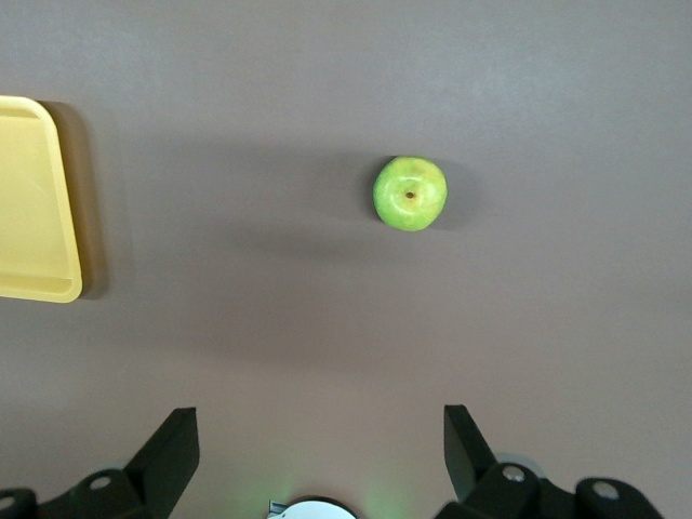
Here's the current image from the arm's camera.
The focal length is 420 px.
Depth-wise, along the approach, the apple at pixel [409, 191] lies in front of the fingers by 27.1 cm.
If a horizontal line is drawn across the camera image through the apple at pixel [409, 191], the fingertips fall below it.
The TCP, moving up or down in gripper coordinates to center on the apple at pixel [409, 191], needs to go 9.9 cm up.
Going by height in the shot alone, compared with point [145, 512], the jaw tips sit higher.
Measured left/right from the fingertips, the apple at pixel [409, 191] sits 7.4 cm right.
